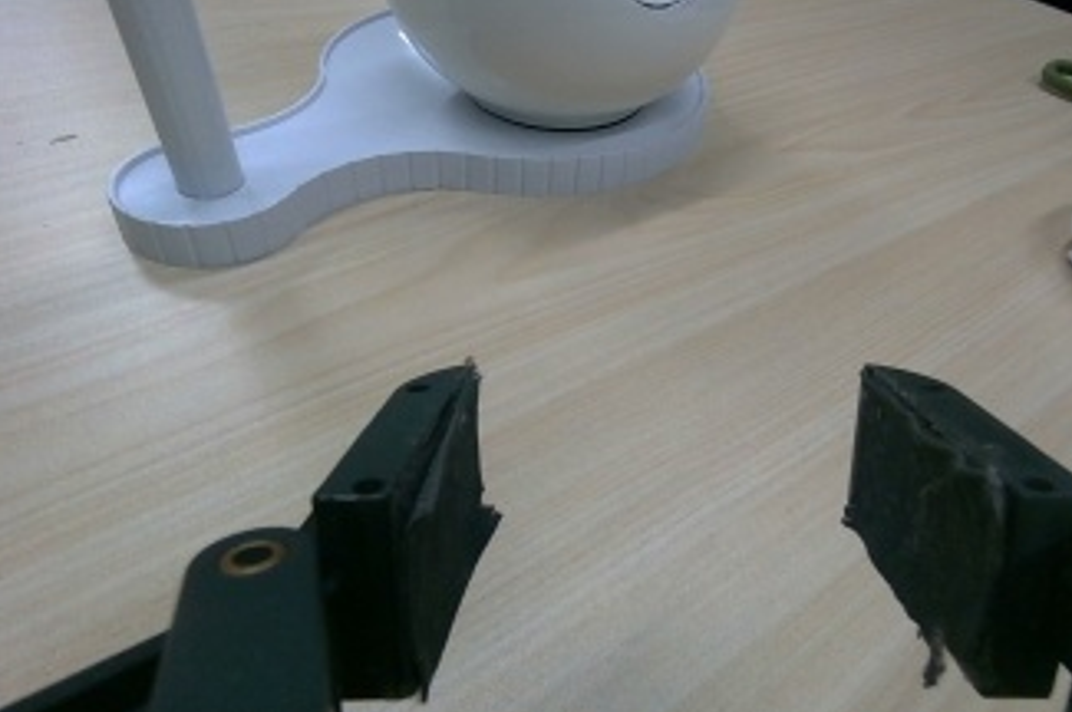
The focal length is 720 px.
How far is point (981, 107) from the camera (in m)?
0.380
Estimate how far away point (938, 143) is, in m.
0.342
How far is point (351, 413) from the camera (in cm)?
18.6
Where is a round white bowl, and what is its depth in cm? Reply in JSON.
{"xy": [565, 44], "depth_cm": 23.0}
